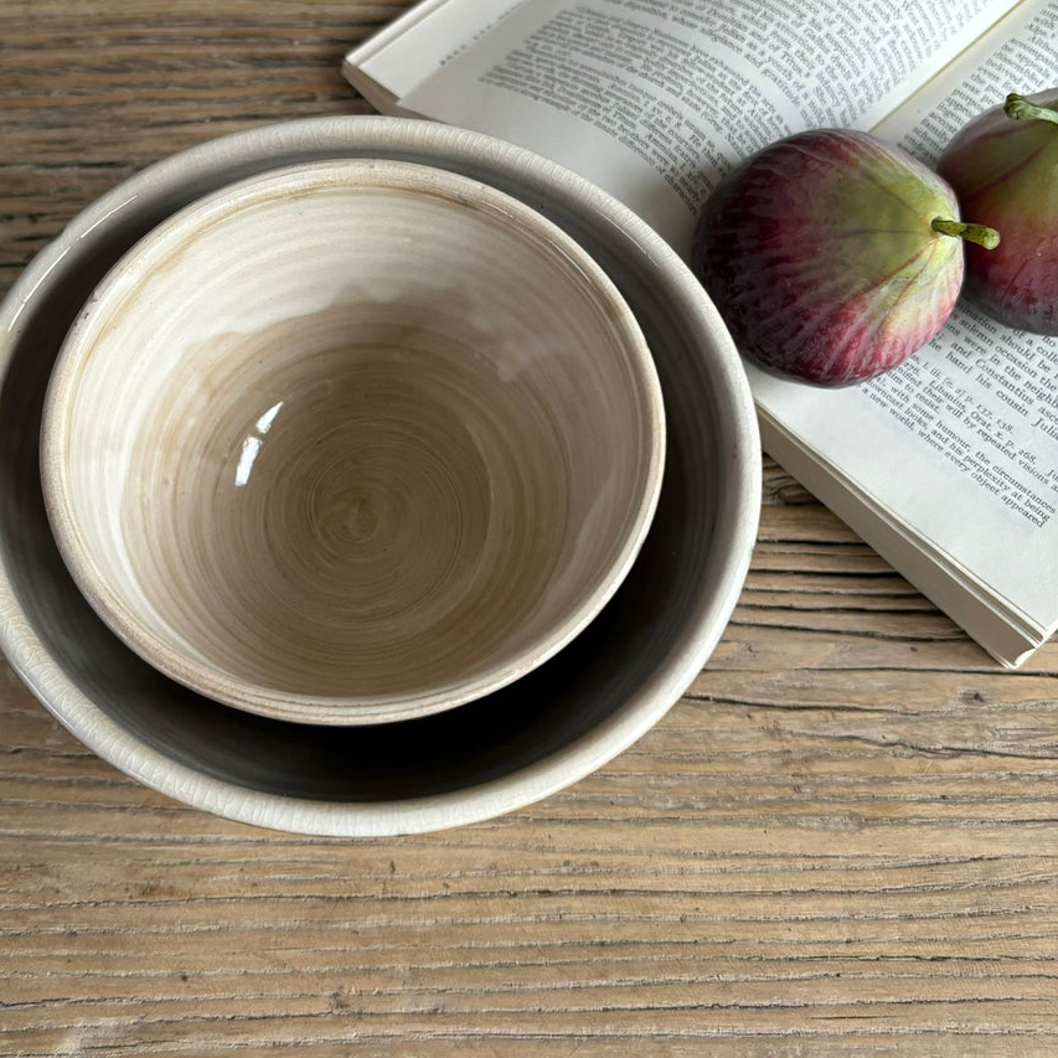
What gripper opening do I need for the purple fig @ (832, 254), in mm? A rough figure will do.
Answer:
Best guess: 55 mm.
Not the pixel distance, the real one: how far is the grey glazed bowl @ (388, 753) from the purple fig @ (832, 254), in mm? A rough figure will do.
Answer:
About 140 mm.
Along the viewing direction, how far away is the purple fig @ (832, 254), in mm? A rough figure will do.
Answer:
I'd estimate 370 mm.
